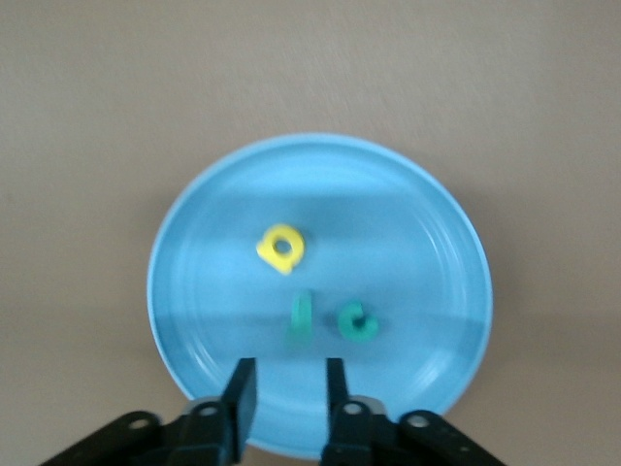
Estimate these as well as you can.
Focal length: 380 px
finger-to-blue plate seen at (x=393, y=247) gap: 9.8 centimeters.
